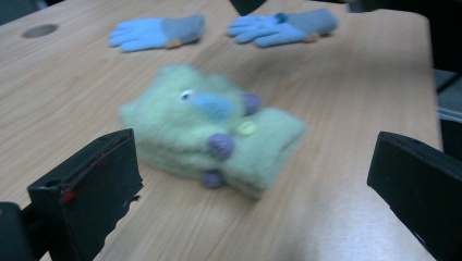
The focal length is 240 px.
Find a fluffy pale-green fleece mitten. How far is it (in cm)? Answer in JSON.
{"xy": [220, 140], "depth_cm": 14.1}
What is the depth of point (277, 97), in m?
0.23
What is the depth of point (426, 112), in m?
0.21
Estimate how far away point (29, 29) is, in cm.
36.5
